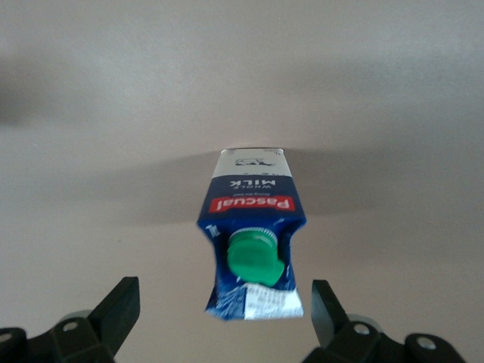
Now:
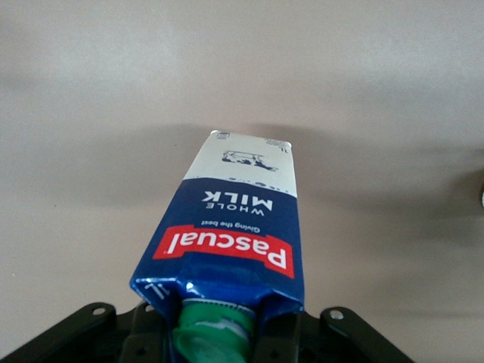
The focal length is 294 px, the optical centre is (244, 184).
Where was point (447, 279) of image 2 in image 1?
out of view
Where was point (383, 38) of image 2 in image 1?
[464, 44]
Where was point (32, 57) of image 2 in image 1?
[97, 95]
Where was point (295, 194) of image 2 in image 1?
moved
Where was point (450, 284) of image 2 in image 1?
out of view
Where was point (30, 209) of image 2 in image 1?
[94, 246]
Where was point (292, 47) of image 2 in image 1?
[366, 62]
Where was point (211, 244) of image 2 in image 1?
moved
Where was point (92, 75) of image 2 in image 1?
[158, 107]
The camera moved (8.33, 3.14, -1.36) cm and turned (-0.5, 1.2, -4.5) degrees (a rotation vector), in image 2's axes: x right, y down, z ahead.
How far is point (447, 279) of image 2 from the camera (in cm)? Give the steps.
Same point in image 1: out of view, so can't triangulate
Estimated depth ≈ 44.5 cm
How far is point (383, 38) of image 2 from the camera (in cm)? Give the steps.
Same point in image 1: (464, 44)
Lens distortion: small
Without the rotation = (464, 44) rotated by (0.5, -1.2, 4.5) degrees = (466, 60)
Parallax in x = 466 - 383 = 83 px
Pixels from centre = 466 - 244 = 222 px
Depth = (focal length · move right - pixels from centre · move ahead) / parallax = (294 · 8.33 - 222 · (-1.36)) / 83 = (2449.02 - (-301.92)) / 83 = 2750.94 / 83 = 33.1 cm
